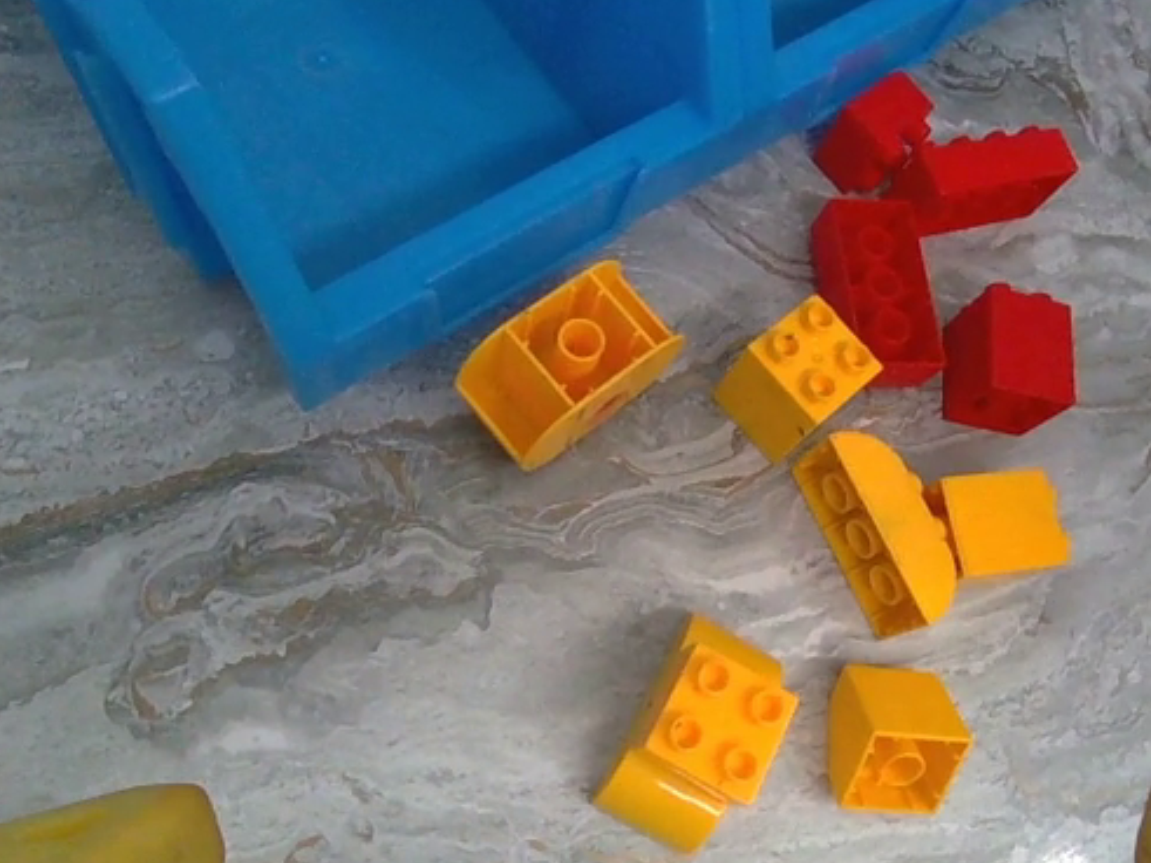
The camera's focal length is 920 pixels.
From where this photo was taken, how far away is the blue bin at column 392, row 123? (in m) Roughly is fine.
0.31 metres.

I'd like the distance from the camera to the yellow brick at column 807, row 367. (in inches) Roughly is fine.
11 inches.

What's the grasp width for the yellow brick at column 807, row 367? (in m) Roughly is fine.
0.03 metres.

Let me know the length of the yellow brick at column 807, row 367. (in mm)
46 millimetres.

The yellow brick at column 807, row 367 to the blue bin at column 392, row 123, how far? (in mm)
162 millimetres.

